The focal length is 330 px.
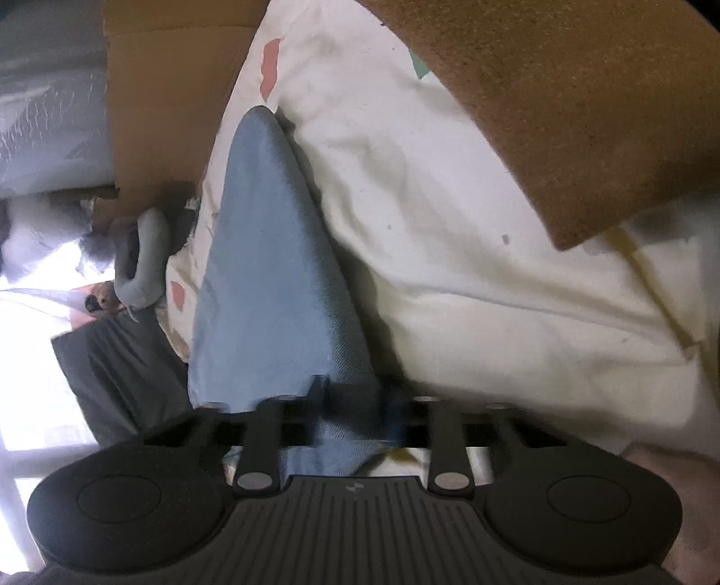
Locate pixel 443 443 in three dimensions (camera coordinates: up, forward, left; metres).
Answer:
(-0.032, 0.071, -0.019)

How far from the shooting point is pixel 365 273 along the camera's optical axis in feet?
0.517

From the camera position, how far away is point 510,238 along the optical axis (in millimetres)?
90

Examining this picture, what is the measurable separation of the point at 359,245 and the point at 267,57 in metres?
0.264

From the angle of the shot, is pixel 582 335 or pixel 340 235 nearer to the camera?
pixel 582 335

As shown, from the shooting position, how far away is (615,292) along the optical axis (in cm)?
6.7

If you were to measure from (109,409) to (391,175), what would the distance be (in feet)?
3.319

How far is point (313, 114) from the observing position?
0.198 m

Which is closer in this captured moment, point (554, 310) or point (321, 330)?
point (554, 310)

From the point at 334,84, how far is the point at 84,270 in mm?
920

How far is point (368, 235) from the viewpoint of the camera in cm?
15.5

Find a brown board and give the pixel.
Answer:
(562,99)

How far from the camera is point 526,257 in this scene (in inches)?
3.43

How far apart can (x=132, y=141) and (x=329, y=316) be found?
63.6 cm

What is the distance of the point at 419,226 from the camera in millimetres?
124

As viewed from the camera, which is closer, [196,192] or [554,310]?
[554,310]

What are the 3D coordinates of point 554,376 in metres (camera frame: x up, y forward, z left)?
(-0.021, 0.088, -0.058)

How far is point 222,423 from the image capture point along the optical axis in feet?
0.260
